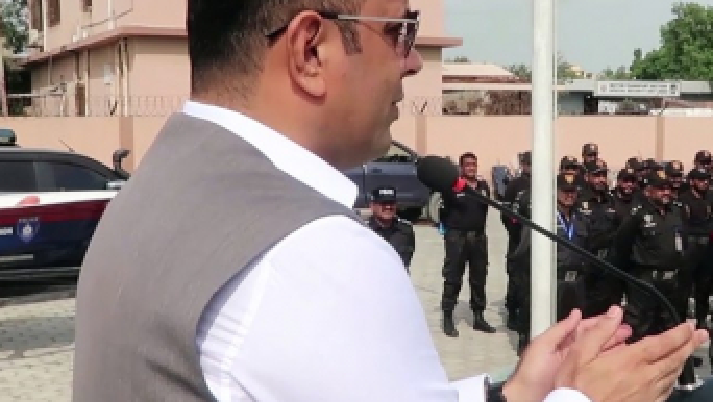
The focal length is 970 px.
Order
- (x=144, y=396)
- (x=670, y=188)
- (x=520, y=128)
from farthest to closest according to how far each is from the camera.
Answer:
(x=520, y=128) → (x=670, y=188) → (x=144, y=396)

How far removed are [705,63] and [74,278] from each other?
141 feet

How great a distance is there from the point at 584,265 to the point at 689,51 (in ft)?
162

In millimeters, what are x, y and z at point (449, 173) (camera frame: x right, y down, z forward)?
(217, -63, 2249)

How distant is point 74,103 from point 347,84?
24226 millimetres

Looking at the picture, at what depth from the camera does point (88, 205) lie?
8399mm

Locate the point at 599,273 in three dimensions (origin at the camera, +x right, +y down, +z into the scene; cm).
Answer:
(214, 64, 841)

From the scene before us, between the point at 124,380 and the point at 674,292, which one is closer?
the point at 124,380

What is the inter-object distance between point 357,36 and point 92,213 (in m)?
7.68

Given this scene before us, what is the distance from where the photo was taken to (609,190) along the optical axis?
9.89 metres

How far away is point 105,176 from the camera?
1030 centimetres

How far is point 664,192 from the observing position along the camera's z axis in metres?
7.74

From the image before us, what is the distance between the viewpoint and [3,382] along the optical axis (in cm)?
706

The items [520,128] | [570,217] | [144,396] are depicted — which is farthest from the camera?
[520,128]

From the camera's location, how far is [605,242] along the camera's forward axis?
862 centimetres

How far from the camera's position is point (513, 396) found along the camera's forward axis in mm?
1346

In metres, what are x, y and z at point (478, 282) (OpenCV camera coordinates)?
(1.21, 0.80, 9.50)

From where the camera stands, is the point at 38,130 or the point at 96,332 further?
the point at 38,130

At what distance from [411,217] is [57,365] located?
386 inches

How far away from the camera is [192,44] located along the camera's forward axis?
3.76 feet

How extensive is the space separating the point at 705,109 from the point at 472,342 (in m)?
22.1

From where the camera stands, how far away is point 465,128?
2036cm

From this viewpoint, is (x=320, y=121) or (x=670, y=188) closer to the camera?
(x=320, y=121)
